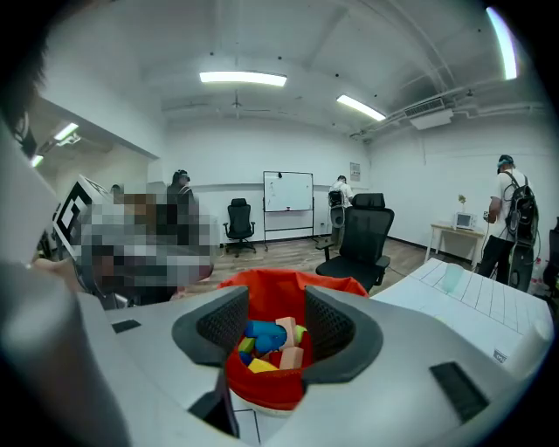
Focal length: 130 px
Prompt: Estimate the distance that separates the point at (271, 105) and the whiteboard at (287, 192). In m, please. Format: JSON
Response: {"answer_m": 2.09}

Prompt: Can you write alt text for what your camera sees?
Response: A gripper reaches over a red bin of colorful blocks in a white-walled room with office chairs, a whiteboard and several people.

Prompt: At what distance from the camera does the point at (244, 118) appear, in m? Format: JSON
Response: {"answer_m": 2.65}

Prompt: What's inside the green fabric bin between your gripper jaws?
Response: The bin is red, not green; it holds colorful blocks.

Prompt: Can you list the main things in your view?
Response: Gripper jaws, red bin, blocks, office chairs, whiteboard, tables, people, ceiling lights

